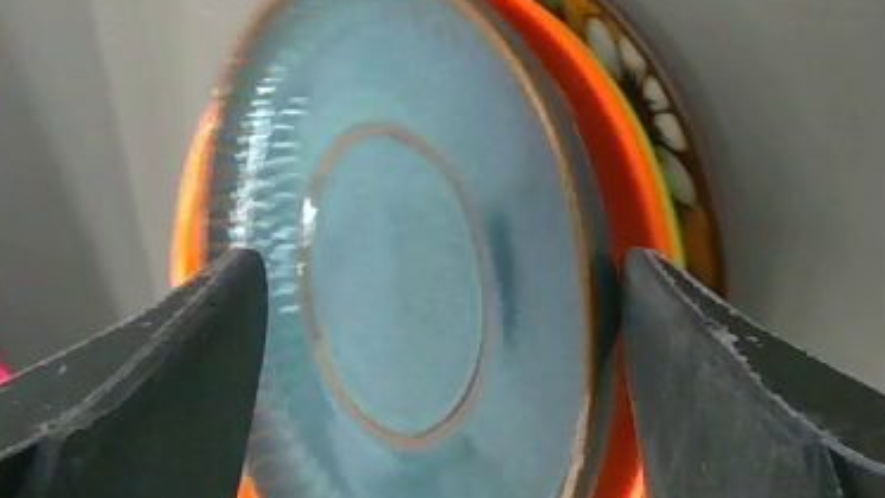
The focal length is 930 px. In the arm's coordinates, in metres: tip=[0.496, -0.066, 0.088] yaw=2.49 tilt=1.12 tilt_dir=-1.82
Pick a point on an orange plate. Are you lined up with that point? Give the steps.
Orange plate: pixel (603, 122)
Going straight down, the gripper lands at: (553, 265)
Error right in the picture ≈ 0.010 m
Error up in the picture ≈ 0.026 m
Picture right, in the arm's axes = (cos(yaw), sin(yaw)) = (cos(2.49), sin(2.49)) = (-0.795, 0.606)
Picture up, in the arm's axes = (-sin(yaw), cos(yaw)) = (-0.606, -0.795)
Move = error right × picture right + error up × picture up = 0.010 × (-0.795, 0.606) + 0.026 × (-0.606, -0.795) = (-0.024, -0.015) m
Goal = tip + move = (0.496, -0.066) + (-0.024, -0.015) = (0.472, -0.081) m
Distance to move = √((-0.024)² + (-0.015)²) = 0.028 m
Lined up (within 0.02 m)? 0.028 ≥ 0.02, so no
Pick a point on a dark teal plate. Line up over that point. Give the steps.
Dark teal plate: pixel (399, 160)
Going straight down, the gripper lands at: (553, 265)
Error right in the picture ≈ -0.046 m
Error up in the picture ≈ 0.023 m
Picture right, in the arm's axes = (cos(yaw), sin(yaw)) = (cos(2.49), sin(2.49)) = (-0.795, 0.606)
Picture up, in the arm's axes = (-sin(yaw), cos(yaw)) = (-0.606, -0.795)
Move = error right × picture right + error up × picture up = -0.046 × (-0.795, 0.606) + 0.023 × (-0.606, -0.795) = (0.023, -0.046) m
Goal = tip + move = (0.496, -0.066) + (0.023, -0.046) = (0.519, -0.112) m
Distance to move = √(0.023² + (-0.046)²) = 0.051 m
Already lined up (within 0.02 m)? 0.051 ≥ 0.02, so no
